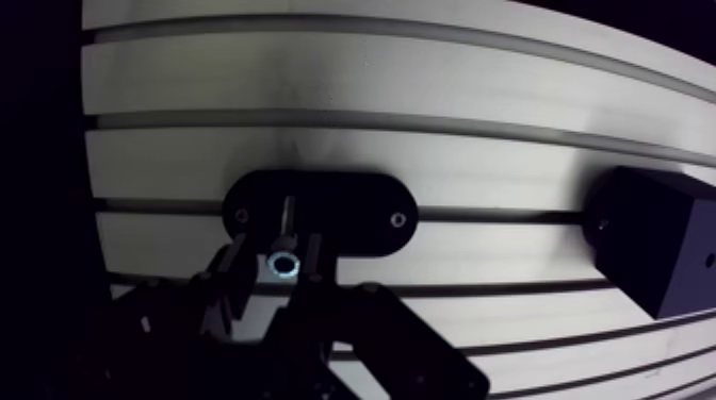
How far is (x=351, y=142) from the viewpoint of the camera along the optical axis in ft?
0.695

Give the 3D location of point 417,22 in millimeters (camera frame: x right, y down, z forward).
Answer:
(33, -98, 195)

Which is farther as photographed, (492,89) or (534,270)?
(534,270)

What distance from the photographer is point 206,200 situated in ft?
0.722

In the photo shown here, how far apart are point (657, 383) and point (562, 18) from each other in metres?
0.366

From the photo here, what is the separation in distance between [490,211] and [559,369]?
6.19 inches

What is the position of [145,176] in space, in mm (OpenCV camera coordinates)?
(-118, -20, 210)

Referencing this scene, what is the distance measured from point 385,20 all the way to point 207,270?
0.491 feet

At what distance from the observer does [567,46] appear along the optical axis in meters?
0.199

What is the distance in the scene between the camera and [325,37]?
0.193 metres

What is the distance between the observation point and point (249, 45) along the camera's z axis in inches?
7.53

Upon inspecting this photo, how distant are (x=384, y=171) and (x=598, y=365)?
25.3 centimetres

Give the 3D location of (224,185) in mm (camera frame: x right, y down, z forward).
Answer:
(-70, -14, 214)

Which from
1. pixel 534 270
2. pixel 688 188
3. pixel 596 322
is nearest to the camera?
pixel 688 188

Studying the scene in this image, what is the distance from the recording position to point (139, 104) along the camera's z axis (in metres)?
0.196

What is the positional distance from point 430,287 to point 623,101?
175 mm

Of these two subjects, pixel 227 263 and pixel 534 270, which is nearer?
pixel 227 263

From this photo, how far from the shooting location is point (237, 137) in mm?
207

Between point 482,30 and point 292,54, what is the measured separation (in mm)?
101

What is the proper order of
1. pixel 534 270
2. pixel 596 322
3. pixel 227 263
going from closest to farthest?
1. pixel 227 263
2. pixel 534 270
3. pixel 596 322

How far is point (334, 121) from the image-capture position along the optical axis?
214mm

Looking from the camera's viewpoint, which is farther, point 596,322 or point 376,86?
point 596,322

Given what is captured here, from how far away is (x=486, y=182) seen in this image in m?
0.224
